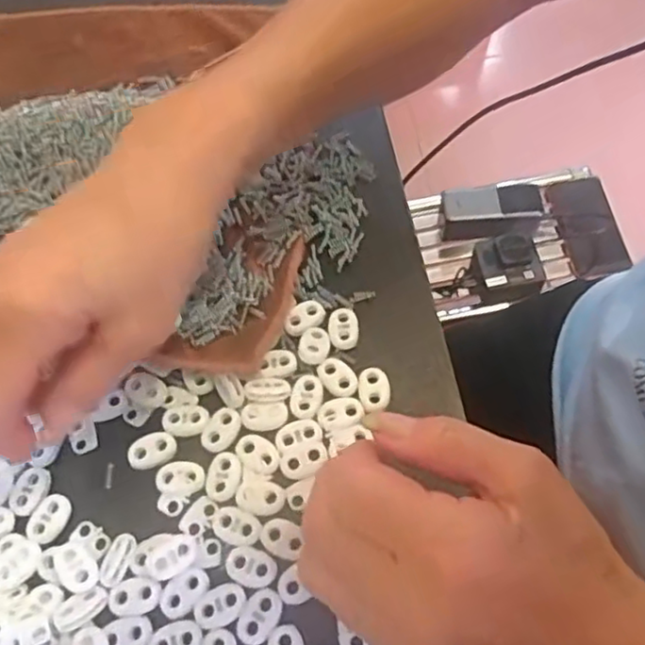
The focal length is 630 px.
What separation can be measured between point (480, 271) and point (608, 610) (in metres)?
0.64

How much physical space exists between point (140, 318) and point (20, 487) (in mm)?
118

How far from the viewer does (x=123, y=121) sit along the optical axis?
39.1 cm

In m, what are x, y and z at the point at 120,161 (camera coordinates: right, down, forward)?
(-0.079, -0.063, 0.250)

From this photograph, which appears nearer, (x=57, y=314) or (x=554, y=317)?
(x=57, y=314)

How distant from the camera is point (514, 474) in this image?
21.7cm

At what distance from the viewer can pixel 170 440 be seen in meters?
0.30

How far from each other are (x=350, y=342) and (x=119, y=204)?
5.24 inches

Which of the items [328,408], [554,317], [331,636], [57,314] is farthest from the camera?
[554,317]

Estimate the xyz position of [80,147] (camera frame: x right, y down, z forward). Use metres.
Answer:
(-0.142, -0.103, 0.379)

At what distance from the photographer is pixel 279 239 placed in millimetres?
352

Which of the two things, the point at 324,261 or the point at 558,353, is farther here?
the point at 558,353

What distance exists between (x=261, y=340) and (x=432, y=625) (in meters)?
0.16

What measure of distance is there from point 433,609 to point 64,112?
342 mm

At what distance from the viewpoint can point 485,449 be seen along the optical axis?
22.4 cm

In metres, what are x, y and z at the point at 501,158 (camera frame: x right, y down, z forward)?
(0.293, -0.267, 1.023)

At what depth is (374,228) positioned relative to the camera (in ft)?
1.16

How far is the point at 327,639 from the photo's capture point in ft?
0.85

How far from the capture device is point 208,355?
31.3 cm

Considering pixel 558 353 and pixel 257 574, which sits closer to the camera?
pixel 257 574

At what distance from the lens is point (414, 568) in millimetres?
203

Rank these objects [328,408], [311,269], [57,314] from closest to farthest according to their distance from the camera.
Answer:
[57,314] → [328,408] → [311,269]

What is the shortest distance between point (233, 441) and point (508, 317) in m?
0.33
